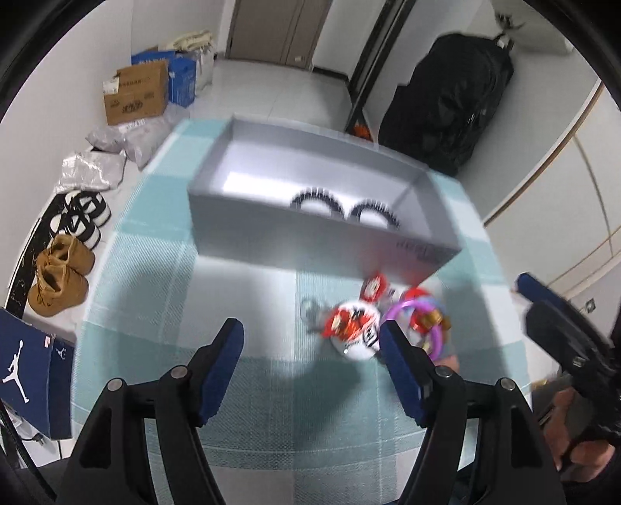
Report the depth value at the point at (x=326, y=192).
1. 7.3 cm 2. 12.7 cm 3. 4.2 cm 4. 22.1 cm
4. 22.1 cm
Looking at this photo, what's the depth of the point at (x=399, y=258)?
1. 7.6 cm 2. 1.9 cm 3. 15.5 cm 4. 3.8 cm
3. 15.5 cm
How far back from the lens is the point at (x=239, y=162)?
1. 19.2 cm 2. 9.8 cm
1. 19.2 cm
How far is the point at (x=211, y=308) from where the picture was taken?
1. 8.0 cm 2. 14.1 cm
2. 14.1 cm
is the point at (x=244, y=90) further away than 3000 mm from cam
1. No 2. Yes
1. No
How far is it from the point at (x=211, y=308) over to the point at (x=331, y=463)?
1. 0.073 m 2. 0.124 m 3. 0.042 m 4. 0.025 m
2. 0.124 m
